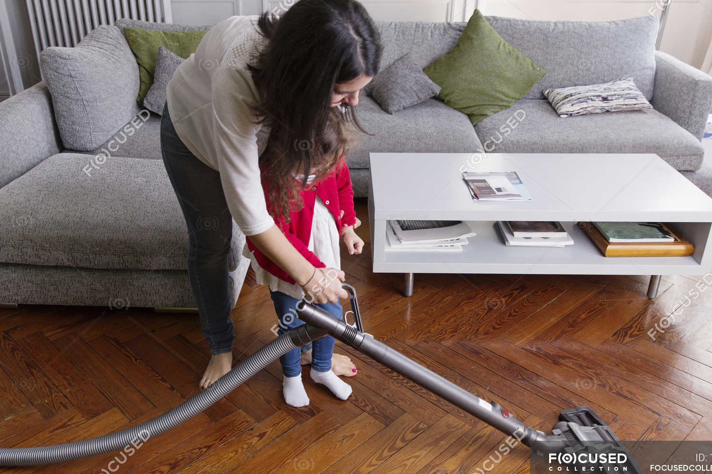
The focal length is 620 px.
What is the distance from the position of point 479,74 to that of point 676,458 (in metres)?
1.85

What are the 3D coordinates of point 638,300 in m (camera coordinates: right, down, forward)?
(0.92, 0.21, 2.02)

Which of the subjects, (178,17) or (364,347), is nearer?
(364,347)

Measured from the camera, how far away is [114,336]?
1.80 m

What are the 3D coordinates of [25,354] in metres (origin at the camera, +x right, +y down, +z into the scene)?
(-0.92, 0.33, 1.71)

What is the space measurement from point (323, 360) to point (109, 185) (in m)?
0.91

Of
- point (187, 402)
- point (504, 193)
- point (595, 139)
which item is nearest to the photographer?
point (187, 402)

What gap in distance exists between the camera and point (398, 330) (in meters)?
1.85

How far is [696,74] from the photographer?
268cm

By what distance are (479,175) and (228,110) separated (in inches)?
48.1

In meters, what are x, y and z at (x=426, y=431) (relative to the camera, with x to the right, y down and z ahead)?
(0.17, 0.47, 1.49)

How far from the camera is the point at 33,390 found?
158 cm

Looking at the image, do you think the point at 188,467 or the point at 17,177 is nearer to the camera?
the point at 188,467

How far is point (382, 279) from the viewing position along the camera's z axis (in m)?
2.11

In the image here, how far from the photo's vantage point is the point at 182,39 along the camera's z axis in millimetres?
2678

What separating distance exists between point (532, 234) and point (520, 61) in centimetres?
119

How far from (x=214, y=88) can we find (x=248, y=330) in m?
1.00

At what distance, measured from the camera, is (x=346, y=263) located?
2.21 m

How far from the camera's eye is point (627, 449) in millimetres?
1442

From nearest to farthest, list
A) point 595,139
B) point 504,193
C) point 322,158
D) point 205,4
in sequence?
point 322,158
point 504,193
point 595,139
point 205,4

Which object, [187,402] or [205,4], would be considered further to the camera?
[205,4]

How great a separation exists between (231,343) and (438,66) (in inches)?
70.6

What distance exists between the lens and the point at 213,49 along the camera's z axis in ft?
3.49
